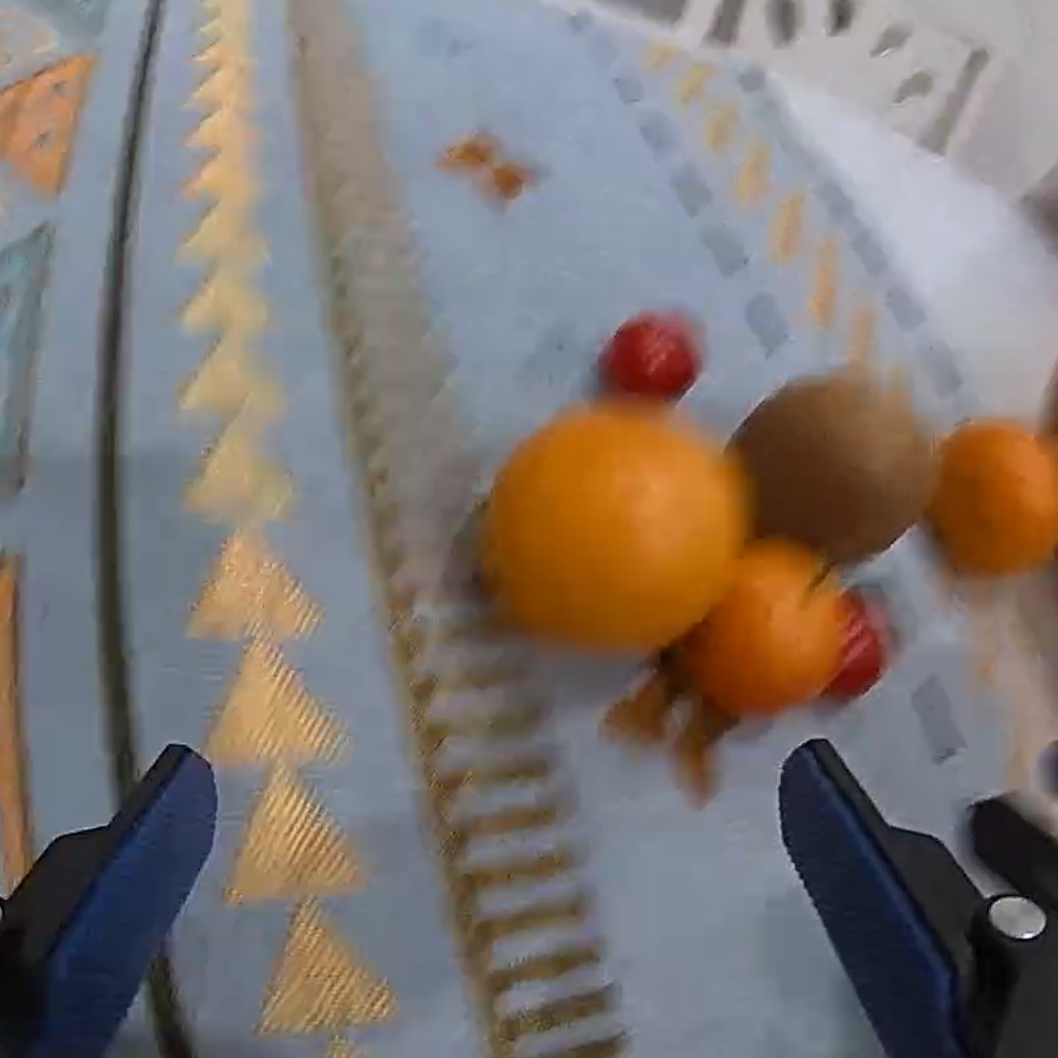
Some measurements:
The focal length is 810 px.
Operator: A person facing toward the camera: which side of the kiwi is the large orange at (612, 536) on for them, left or right? Return JSON.
Robot: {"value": "right"}
Operator: Moving rightward in the image from the kiwi, is the gripper heading toward or away from the large orange at (612, 536)? Return JSON.
Robot: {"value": "away from"}
